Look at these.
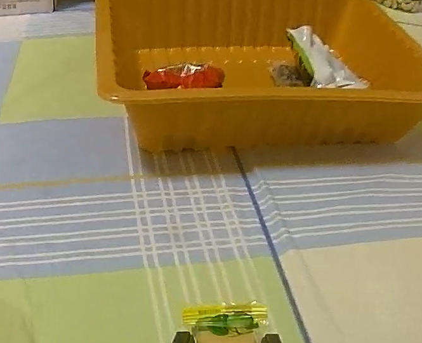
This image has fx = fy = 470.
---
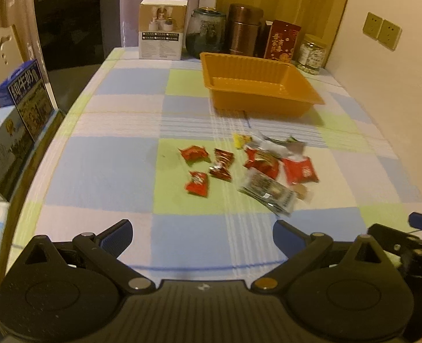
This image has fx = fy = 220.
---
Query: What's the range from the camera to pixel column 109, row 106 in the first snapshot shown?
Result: about 0.368m
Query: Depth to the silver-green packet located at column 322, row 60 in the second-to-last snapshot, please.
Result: about 0.364m
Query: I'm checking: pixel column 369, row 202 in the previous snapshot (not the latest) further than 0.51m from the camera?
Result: no
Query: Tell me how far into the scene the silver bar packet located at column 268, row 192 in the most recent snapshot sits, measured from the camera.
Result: about 0.299m
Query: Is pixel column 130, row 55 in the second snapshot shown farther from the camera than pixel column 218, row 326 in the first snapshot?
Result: yes
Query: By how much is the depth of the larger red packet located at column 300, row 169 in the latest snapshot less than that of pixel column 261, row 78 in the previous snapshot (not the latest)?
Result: 0.089m
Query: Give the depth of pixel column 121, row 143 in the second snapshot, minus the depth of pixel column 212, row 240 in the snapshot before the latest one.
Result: 0.067m
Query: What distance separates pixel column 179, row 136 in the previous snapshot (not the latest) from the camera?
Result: about 0.319m
